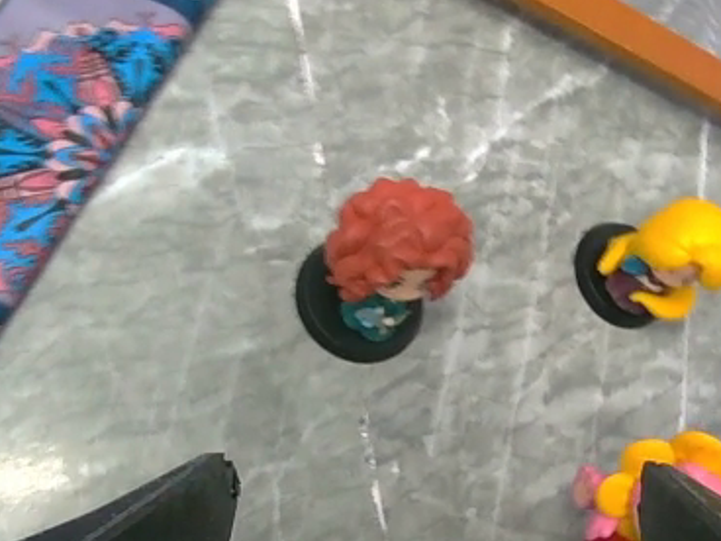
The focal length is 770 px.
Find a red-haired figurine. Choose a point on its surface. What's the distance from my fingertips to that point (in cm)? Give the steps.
Where the fingertips would meet: pixel (435, 476), depth ≈ 14.9 cm
Red-haired figurine: pixel (396, 251), depth ≈ 22.2 cm
Ahead = object depth − fingertip depth = 22.2 − 14.9 = 7.3 cm
Right of the fingertips ≈ -1.4 cm
Down from the fingertips ≈ -5.6 cm
Straight-line distance = √(ahead² + right² + down²) = √(7.3² + (-1.4)² + (-5.6)²) = 9.3 cm
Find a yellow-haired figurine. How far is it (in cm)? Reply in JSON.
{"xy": [639, 273], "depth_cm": 29.4}
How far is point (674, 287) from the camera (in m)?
0.29
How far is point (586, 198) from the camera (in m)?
0.33
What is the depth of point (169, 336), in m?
0.24
